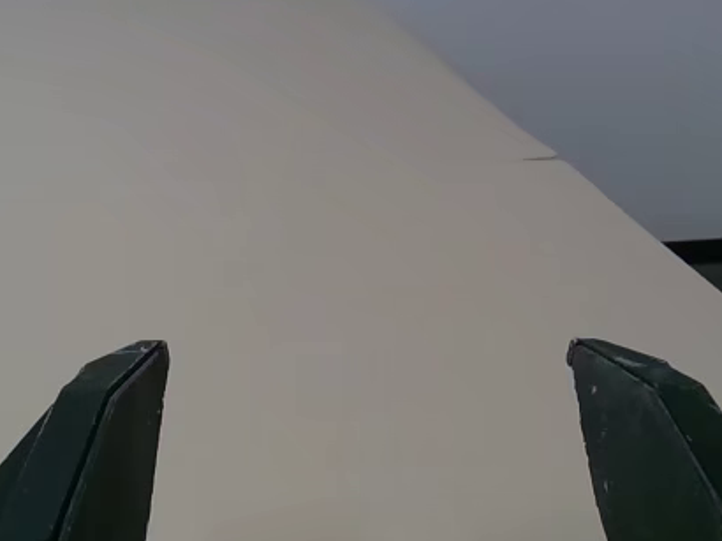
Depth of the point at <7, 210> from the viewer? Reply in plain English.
14.0 in.
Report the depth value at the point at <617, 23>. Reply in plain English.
I'd say 44.1 in.
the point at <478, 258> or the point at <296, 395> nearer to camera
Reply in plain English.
Going with the point at <296, 395>.
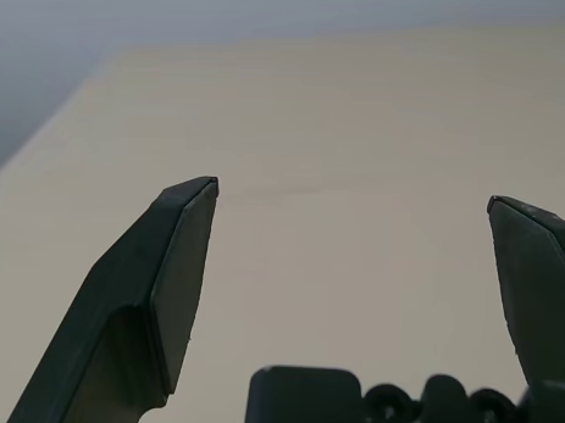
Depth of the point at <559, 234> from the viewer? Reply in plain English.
3.6 in.
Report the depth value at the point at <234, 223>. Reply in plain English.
I'd say 16.9 in.
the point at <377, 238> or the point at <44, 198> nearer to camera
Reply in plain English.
Going with the point at <377, 238>.
